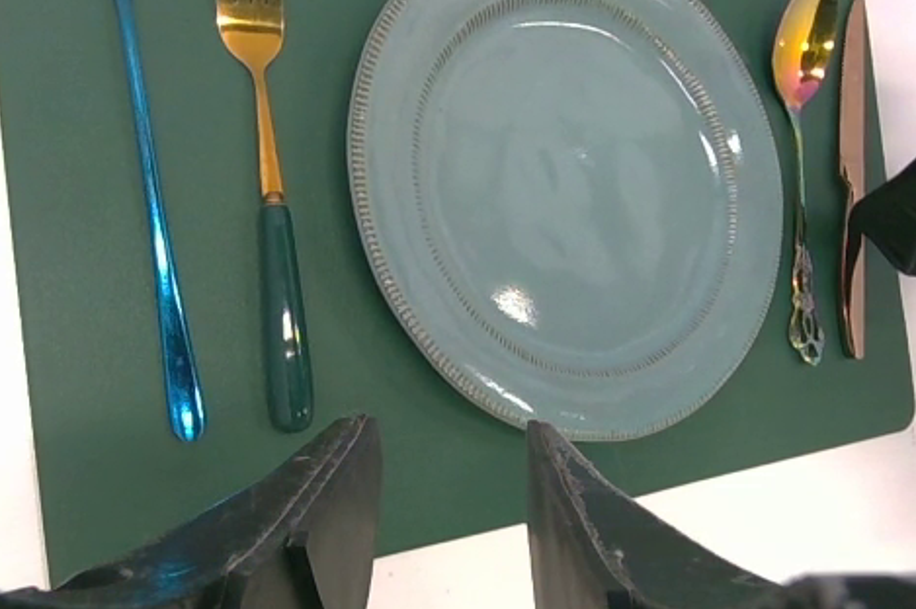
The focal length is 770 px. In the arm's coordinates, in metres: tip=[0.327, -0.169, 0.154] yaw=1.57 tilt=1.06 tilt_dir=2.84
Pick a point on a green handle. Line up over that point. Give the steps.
Green handle: at (288, 358)
Going straight down, the gripper lands at: (280, 423)
Error right in the picture ~ 0.002 m
Error up in the picture ~ 0.023 m
Picture right, in the arm's axes = (cos(yaw), sin(yaw)) = (cos(1.57), sin(1.57)) = (0.001, 1.000)
Picture up, in the arm's axes = (-sin(yaw), cos(yaw)) = (-1.000, 0.001)
Move = error right * picture right + error up * picture up = 0.002 * (0.001, 1.000) + 0.023 * (-1.000, 0.001) = (-0.023, 0.002) m
New position = tip + move = (0.327, -0.169) + (-0.023, 0.002) = (0.304, -0.167) m
Distance to move = sqrt((-0.023)**2 + 0.002**2) = 0.023 m
Lined up already (within 0.02 m)? 0.023 >= 0.02, so no
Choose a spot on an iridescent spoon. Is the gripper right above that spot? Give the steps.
Iridescent spoon: at (807, 26)
Going straight down, the gripper lands at: (280, 423)
Error right in the picture ~ 0.256 m
Error up in the picture ~ 0.204 m
Picture right, in the arm's axes = (cos(yaw), sin(yaw)) = (cos(1.57), sin(1.57)) = (0.001, 1.000)
Picture up, in the arm's axes = (-sin(yaw), cos(yaw)) = (-1.000, 0.001)
Move = error right * picture right + error up * picture up = 0.256 * (0.001, 1.000) + 0.204 * (-1.000, 0.001) = (-0.204, 0.256) m
New position = tip + move = (0.327, -0.169) + (-0.204, 0.256) = (0.123, 0.087) m
Distance to move = sqrt((-0.204)**2 + 0.256**2) = 0.327 m
Lined up (within 0.02 m)? 0.327 >= 0.02, so no
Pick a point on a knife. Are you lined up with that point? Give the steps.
Knife: at (856, 28)
Going straight down, the gripper lands at: (280, 423)
Error right in the picture ~ 0.325 m
Error up in the picture ~ 0.230 m
Picture right, in the arm's axes = (cos(yaw), sin(yaw)) = (cos(1.57), sin(1.57)) = (0.001, 1.000)
Picture up, in the arm's axes = (-sin(yaw), cos(yaw)) = (-1.000, 0.001)
Move = error right * picture right + error up * picture up = 0.325 * (0.001, 1.000) + 0.230 * (-1.000, 0.001) = (-0.230, 0.325) m
New position = tip + move = (0.327, -0.169) + (-0.230, 0.325) = (0.097, 0.156) m
Distance to move = sqrt((-0.230)**2 + 0.325**2) = 0.398 m
Lined up (within 0.02 m)? 0.398 >= 0.02, so no
